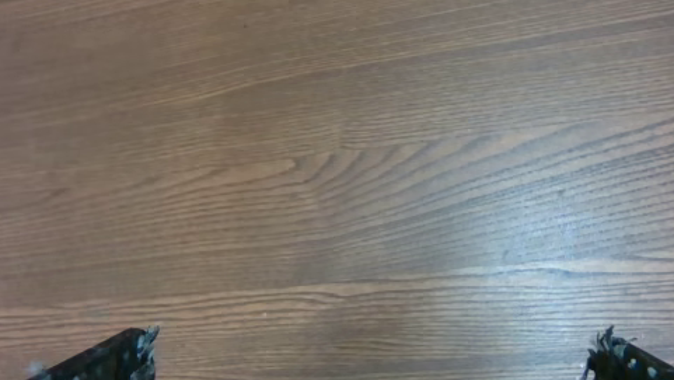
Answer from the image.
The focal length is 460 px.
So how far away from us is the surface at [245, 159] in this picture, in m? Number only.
0.470

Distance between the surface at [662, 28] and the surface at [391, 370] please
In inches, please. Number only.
15.6

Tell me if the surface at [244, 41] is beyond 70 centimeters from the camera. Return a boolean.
False

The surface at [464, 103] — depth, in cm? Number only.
42.5

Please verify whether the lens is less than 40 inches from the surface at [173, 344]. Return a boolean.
True

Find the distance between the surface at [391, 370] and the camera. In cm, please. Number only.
38.4

